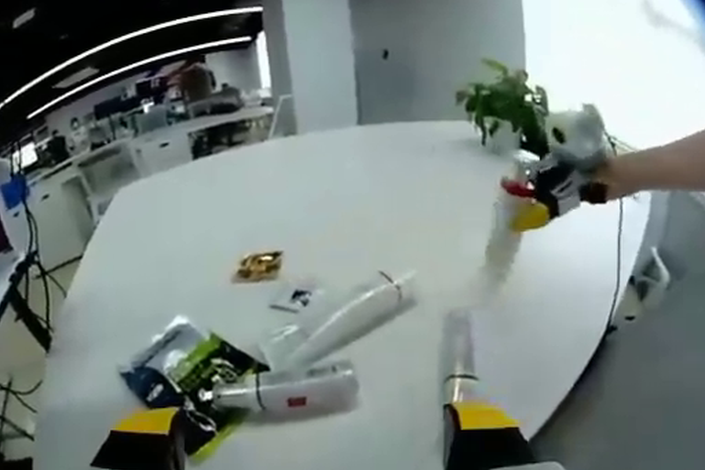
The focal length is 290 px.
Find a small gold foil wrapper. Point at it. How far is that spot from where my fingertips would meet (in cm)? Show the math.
Where the fingertips would meet: pixel (309, 388), depth ≈ 12.4 cm
Small gold foil wrapper: pixel (258, 266), depth ≈ 41.0 cm
Forward = object depth - fingertip depth = 41.0 - 12.4 = 28.6 cm
Right of the fingertips ≈ -7.8 cm
Down from the fingertips ≈ -6.4 cm
Distance = sqrt(forward^2 + right^2 + down^2) = sqrt(28.6^2 + (-7.8)^2 + (-6.4)^2) = 30.3 cm
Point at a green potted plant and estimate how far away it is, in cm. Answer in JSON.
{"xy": [504, 99], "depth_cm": 69.0}
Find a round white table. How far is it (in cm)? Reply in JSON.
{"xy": [419, 221], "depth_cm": 47.4}
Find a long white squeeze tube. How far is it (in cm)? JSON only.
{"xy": [343, 324], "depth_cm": 30.7}
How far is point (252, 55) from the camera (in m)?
4.11
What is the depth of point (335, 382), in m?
0.23
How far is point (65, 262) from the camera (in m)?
1.90
